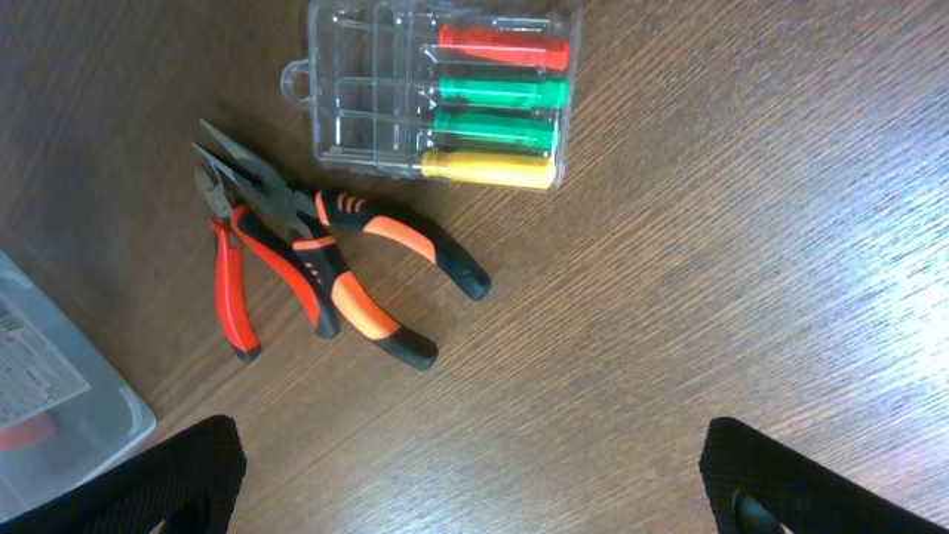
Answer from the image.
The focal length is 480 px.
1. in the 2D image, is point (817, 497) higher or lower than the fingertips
Lower.
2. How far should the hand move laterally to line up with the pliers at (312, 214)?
3 inches left.
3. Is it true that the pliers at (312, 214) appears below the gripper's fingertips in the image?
No.
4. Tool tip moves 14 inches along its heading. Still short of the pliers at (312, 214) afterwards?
No.
